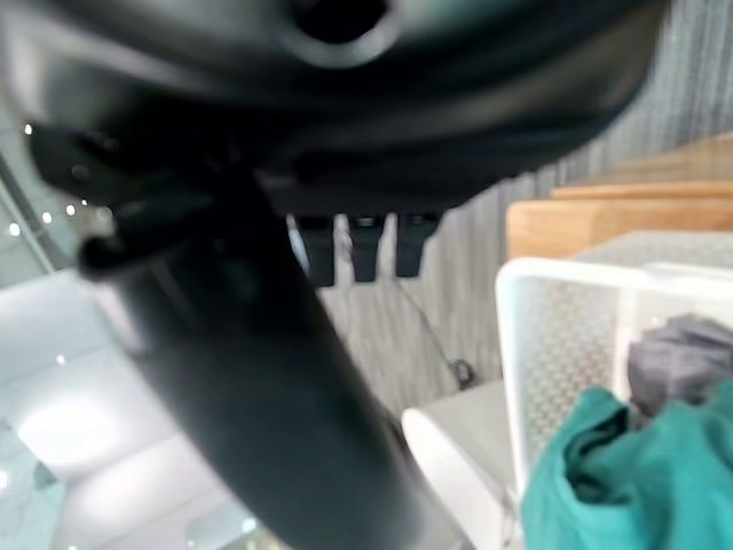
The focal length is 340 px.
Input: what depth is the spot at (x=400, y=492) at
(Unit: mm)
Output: 102
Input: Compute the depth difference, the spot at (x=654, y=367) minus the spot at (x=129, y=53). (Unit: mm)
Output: 229
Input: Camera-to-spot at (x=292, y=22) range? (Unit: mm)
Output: 40
